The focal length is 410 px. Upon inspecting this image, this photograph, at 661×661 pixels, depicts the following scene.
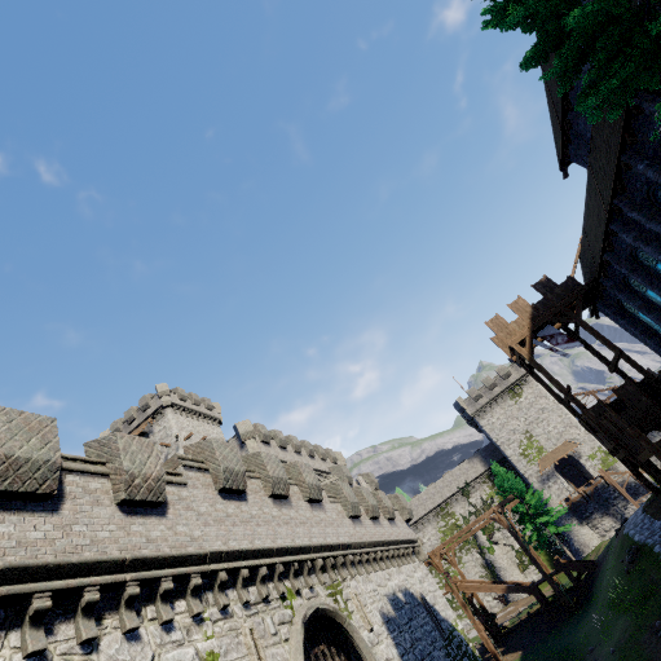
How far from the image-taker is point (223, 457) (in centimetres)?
1407

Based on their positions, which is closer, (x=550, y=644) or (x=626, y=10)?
(x=626, y=10)

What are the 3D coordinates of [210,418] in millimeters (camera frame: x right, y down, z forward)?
(-16565, 12074, 55827)

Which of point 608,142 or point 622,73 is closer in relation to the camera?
point 622,73

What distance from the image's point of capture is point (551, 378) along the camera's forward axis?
86.3ft

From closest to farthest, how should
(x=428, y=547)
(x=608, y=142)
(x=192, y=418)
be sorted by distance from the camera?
1. (x=608, y=142)
2. (x=192, y=418)
3. (x=428, y=547)

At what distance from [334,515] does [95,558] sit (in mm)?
13271

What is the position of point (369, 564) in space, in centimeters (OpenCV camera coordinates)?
(186, 1167, 2079)

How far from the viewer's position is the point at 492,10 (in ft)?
38.4

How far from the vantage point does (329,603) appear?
15.4 meters

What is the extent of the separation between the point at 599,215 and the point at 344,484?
20278 millimetres

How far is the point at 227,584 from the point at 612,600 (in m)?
17.7

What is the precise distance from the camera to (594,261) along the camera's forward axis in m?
26.9

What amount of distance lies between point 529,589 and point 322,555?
22.9 metres

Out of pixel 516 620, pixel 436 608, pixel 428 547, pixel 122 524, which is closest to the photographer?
pixel 122 524

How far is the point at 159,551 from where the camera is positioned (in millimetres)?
9895

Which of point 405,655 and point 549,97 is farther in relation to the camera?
point 549,97

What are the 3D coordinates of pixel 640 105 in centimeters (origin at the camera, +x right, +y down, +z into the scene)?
(1131, -822, 1561)

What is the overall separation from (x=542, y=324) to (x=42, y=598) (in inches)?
1121

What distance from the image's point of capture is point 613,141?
725 inches

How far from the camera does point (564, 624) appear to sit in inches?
1095

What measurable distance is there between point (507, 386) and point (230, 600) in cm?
5509

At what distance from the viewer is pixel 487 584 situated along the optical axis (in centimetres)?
3475
